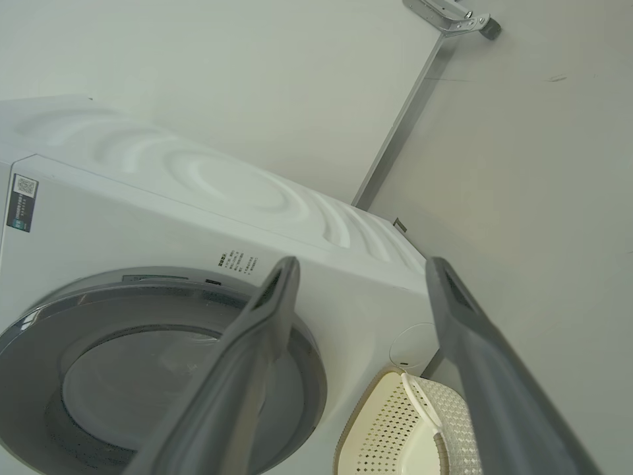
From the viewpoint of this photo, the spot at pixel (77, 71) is 87 cm away.
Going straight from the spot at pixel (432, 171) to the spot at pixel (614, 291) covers 57 cm.
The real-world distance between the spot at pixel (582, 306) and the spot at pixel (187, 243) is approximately 55 cm.
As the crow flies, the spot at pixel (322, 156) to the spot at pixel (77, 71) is 66 cm.
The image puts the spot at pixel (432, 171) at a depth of 88 cm.
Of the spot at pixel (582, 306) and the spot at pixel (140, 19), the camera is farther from the spot at pixel (140, 19).
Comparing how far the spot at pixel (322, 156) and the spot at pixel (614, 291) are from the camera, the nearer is the spot at pixel (614, 291).
